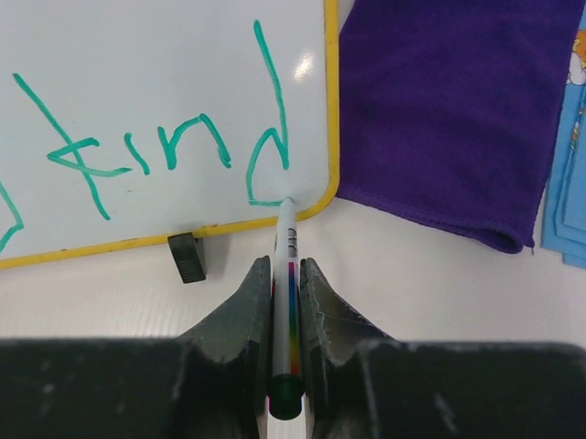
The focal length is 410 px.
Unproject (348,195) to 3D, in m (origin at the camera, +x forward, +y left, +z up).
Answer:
(0.245, -0.033, 0.014)

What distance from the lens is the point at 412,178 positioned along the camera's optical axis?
0.788ft

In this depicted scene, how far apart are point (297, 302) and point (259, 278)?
0.043 ft

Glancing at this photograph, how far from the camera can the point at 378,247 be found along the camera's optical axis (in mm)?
243

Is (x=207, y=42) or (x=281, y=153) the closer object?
(x=207, y=42)

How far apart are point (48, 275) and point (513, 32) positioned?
33.6 cm

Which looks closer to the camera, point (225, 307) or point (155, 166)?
point (225, 307)

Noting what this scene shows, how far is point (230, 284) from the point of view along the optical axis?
0.238 meters

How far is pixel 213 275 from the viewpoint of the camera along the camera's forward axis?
0.786ft

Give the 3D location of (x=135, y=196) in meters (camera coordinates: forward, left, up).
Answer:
(0.207, 0.081, 0.012)

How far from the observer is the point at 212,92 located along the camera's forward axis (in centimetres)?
18.2

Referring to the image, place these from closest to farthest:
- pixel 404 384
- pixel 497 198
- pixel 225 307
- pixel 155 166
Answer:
pixel 404 384 → pixel 225 307 → pixel 155 166 → pixel 497 198

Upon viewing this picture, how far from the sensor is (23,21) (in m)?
0.157

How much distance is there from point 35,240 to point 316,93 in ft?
0.546

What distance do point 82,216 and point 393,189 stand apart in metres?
0.172

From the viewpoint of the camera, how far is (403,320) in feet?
0.753

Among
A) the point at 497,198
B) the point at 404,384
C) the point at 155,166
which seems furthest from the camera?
the point at 497,198

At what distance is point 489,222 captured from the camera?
8.87 inches

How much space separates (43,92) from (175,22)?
0.215 ft

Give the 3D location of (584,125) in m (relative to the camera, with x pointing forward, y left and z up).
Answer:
(0.252, -0.184, 0.059)

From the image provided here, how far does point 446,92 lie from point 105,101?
0.199 meters

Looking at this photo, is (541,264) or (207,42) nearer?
(207,42)

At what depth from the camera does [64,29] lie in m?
0.161
